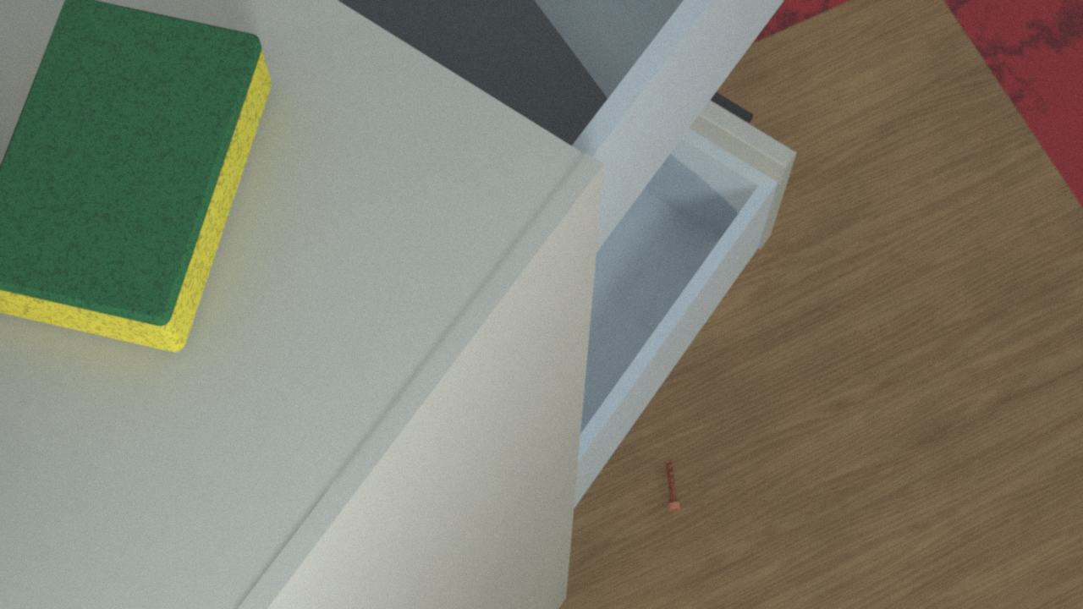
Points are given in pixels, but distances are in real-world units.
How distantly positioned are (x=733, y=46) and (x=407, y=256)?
0.207 m

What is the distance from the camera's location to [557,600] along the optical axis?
112.1 cm

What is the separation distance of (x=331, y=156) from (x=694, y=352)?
698 millimetres

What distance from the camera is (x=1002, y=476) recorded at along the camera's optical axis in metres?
1.188

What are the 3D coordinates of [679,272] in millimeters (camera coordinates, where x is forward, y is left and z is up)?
(1091, -87, 20)

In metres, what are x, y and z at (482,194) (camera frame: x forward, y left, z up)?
(0.543, 0.018, 0.034)

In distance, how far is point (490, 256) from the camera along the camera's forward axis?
1.758 ft

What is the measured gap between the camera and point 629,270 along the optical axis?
42.96 inches

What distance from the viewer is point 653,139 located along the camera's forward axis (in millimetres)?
652

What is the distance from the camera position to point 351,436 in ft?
1.688

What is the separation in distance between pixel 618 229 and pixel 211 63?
0.594 metres

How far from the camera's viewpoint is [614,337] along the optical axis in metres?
1.075

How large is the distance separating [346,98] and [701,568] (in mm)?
676

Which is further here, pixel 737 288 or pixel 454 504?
pixel 737 288

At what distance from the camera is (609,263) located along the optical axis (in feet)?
3.585

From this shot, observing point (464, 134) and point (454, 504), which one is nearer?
point (464, 134)
